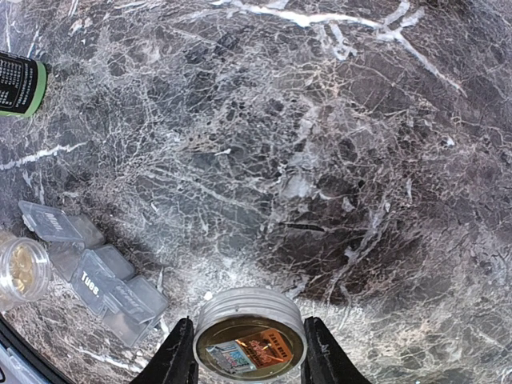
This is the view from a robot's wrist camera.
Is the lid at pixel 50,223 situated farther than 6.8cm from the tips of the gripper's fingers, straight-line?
yes
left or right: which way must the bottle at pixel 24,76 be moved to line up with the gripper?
right
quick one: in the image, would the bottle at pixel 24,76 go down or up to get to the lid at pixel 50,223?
down
